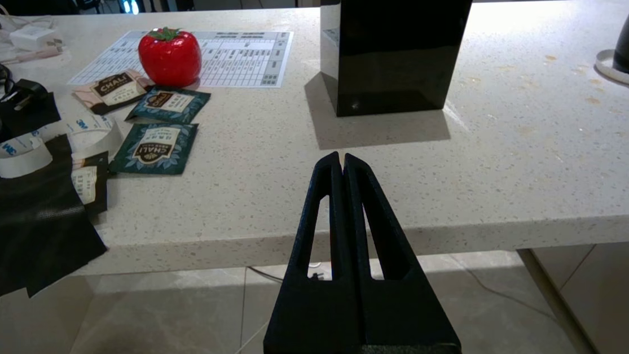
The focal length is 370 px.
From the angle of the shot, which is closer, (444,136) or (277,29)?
(444,136)

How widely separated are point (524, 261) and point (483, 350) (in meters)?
0.387

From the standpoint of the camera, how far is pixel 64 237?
293 millimetres

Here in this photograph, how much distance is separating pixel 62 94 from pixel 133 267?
0.315m

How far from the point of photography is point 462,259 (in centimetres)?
130.6

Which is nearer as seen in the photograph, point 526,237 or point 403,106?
point 526,237

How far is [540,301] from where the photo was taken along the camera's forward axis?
119.5cm

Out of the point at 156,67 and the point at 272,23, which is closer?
the point at 156,67

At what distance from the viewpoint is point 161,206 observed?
32.0 cm

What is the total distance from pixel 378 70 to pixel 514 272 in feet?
3.817

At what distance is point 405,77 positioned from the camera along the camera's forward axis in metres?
0.415

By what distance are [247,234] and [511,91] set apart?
1.335ft

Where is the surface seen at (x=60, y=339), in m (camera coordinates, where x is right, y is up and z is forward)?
(-0.775, -0.495, 1.080)

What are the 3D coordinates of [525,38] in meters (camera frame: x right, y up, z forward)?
(0.367, 0.241, 0.631)

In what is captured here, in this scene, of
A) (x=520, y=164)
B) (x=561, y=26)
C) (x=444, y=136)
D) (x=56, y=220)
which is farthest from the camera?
(x=561, y=26)

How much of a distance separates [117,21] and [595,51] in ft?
2.822

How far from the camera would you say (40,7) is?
1036 mm

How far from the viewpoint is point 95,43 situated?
627 millimetres

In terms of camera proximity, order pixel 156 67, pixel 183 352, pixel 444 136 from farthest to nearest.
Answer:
pixel 183 352, pixel 156 67, pixel 444 136

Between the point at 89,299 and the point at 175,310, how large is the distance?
12.44 inches

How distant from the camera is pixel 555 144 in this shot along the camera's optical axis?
39.3cm

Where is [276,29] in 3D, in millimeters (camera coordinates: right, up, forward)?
(-70, 274, 676)

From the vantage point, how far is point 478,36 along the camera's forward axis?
63.9 centimetres
